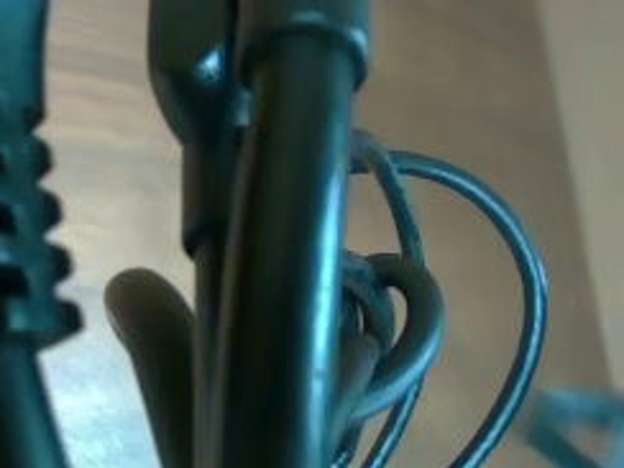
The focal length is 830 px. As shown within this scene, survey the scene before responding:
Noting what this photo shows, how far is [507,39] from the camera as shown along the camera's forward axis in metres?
0.791

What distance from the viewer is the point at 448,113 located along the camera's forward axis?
2.158 ft

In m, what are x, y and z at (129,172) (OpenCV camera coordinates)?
(-0.085, -0.028, 0.377)

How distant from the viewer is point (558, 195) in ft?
2.670

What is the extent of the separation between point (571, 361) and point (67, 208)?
544 millimetres

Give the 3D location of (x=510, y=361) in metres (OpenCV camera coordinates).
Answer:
(0.152, 0.100, 0.656)

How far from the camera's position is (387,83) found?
592mm

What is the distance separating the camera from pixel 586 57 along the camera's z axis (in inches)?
33.47

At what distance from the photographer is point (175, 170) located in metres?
0.404

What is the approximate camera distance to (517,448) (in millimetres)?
640

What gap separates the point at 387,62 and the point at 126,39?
0.816ft

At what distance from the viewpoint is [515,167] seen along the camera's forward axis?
0.743 metres

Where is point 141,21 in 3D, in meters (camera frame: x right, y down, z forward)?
(-0.084, -0.103, 0.405)

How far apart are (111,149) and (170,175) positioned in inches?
1.46

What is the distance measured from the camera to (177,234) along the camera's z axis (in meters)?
0.395

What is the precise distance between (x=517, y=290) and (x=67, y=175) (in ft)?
1.460
